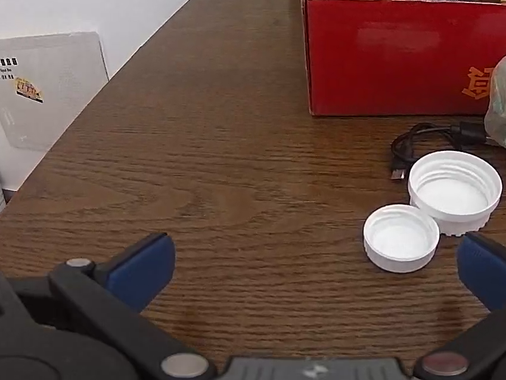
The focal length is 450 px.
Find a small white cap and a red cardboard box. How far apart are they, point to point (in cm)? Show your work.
Small white cap: at (401, 236), depth ≈ 17.0 cm
Red cardboard box: at (384, 50), depth ≈ 22.8 cm
Offset in the image plane ≈ 8.3 cm
Depth offset = 22.8 − 17.0 = 5.8 cm
Straight-line distance = √(offset in the image plane² + depth offset²) = √(8.3² + 5.8²) = 10.1 cm
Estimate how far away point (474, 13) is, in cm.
21.2
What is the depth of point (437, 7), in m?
0.212
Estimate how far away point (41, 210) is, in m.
0.197
